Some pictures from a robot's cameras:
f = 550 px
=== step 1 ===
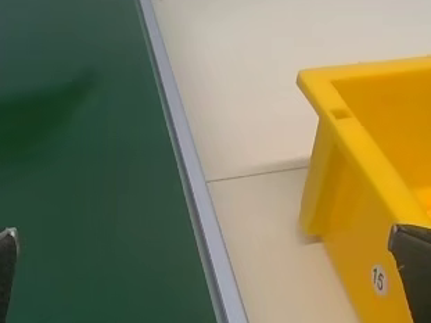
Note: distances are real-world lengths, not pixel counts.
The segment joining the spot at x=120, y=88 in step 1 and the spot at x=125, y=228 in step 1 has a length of 8.5 cm.
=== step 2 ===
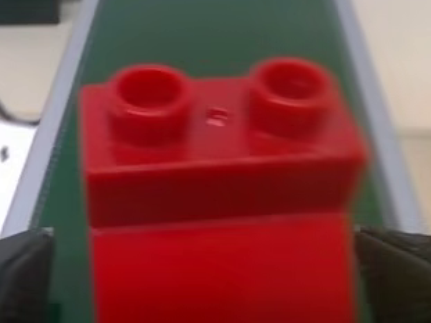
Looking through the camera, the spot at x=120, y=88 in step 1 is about 24.8 cm away.
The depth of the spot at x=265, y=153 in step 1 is 31.9 cm.
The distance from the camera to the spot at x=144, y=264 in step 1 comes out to 17.4 cm.
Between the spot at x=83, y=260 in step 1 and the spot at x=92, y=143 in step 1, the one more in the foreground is the spot at x=83, y=260 in step 1.
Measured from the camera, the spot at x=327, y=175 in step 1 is 23.2 cm away.
